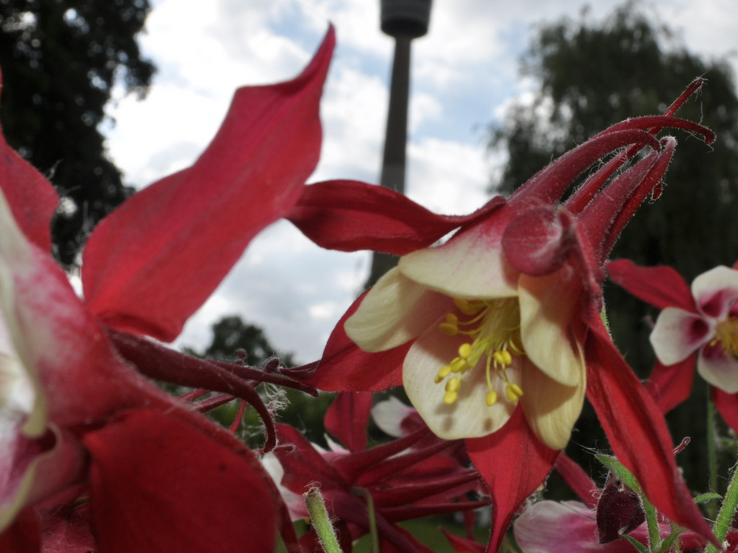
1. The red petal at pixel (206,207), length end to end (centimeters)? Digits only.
3.7
